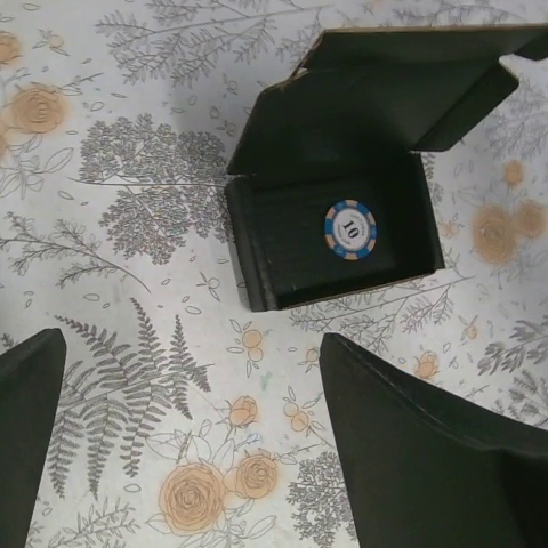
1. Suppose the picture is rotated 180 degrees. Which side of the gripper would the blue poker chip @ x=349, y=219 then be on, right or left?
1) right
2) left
2
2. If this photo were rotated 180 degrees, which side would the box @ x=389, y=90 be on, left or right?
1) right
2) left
2
